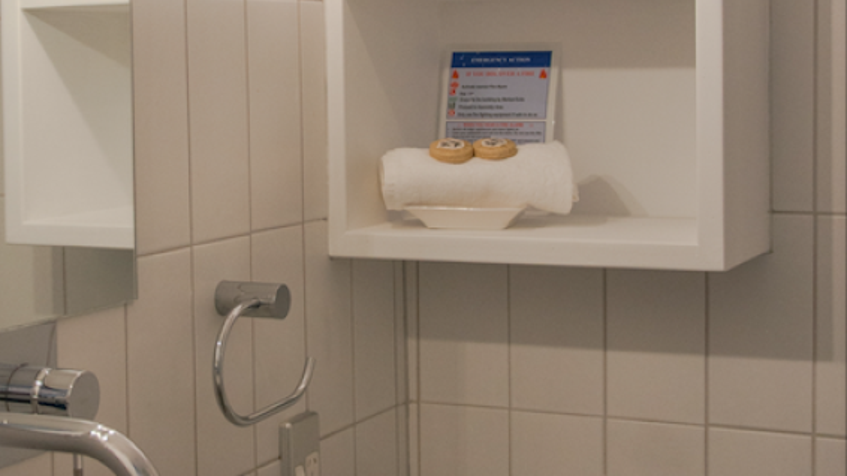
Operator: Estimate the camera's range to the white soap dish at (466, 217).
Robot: 1.80 m
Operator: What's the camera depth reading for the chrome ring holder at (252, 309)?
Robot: 1.64 m
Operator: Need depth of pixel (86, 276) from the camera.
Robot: 1.49 m
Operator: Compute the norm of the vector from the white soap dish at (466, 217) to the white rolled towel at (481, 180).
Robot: 0.05 m
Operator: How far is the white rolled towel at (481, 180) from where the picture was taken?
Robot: 1.77 m
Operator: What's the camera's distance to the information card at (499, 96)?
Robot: 1.99 m
